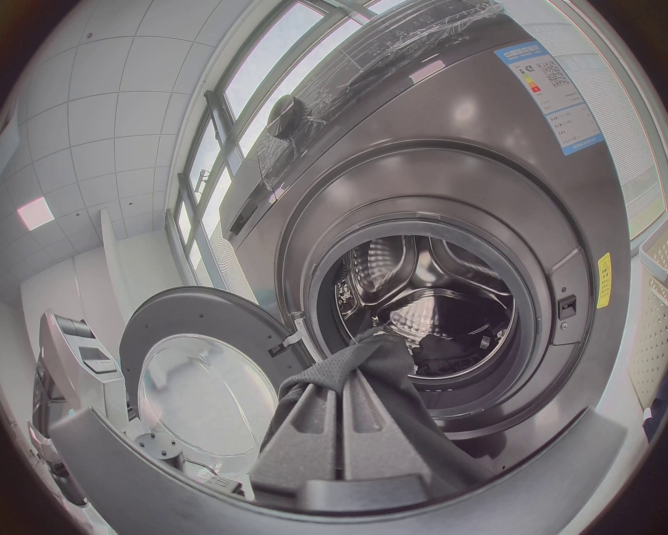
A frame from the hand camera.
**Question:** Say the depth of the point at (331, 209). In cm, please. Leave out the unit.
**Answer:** 21.9

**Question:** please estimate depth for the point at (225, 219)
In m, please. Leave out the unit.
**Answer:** 0.342

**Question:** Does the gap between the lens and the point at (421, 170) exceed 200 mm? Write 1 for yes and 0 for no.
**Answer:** 0

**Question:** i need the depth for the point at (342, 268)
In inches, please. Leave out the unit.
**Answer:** 12.0

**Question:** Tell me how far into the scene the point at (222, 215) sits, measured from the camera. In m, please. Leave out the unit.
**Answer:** 0.350

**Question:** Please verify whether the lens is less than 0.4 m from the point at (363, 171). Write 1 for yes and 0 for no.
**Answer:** 1

